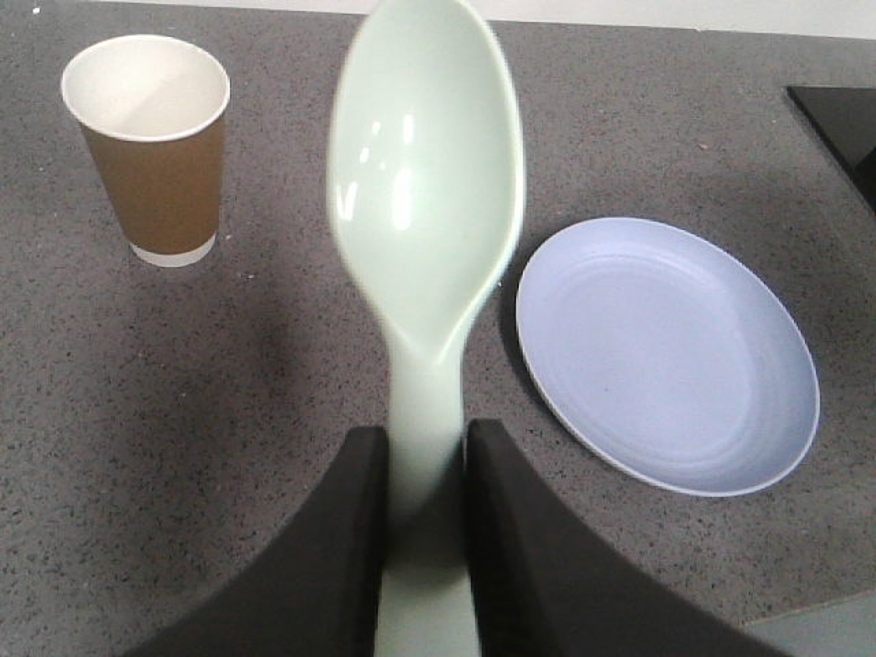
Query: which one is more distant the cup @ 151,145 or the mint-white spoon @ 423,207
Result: Farther: the cup
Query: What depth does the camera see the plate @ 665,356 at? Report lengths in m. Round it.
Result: Maybe 0.50 metres.
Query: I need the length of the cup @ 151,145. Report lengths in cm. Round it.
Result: Best guess, 13 centimetres.
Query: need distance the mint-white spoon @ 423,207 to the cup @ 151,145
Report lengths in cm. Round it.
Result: They're about 28 centimetres apart.
